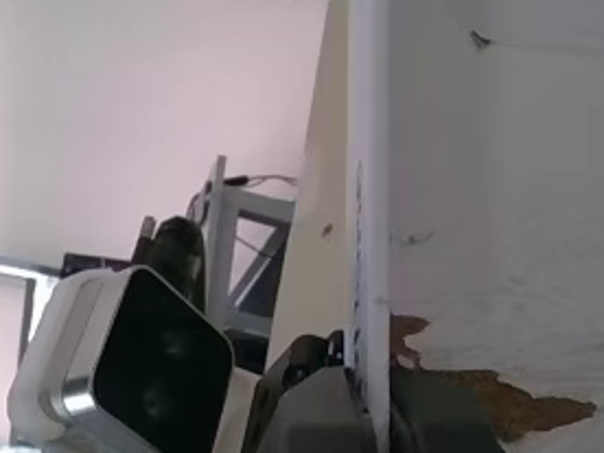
Which is at less depth: pixel (296, 395) or pixel (572, 416)? Answer in a sentence. The nearer to the camera, of pixel (296, 395) and pixel (572, 416), is pixel (296, 395).
What's the depth to pixel (515, 86)? Report lengths in mm. Roughly is fine. Answer in a sentence. The camera depth at pixel (515, 86) is 119 millimeters.
How far into the scene is pixel (491, 314), counting from the camera? Report lengths in mm. Roughly is fine. Answer in a sentence. The estimated depth of pixel (491, 314) from the camera is 110 millimeters.
How far is pixel (532, 73) from where the picture was taken? Report lengths in mm. Roughly is fine. Answer in a sentence. Relative to the camera, pixel (532, 73) sits at a depth of 120 millimeters.
What's the distance from my viewpoint to pixel (384, 95)? Report lengths in mm. Roughly is fine. Answer in a sentence. Pixel (384, 95) is at a depth of 91 millimeters.
the depth at pixel (495, 215)? Report lengths in mm. Roughly is fine. Answer in a sentence. The range from the camera to pixel (495, 215) is 113 millimeters.
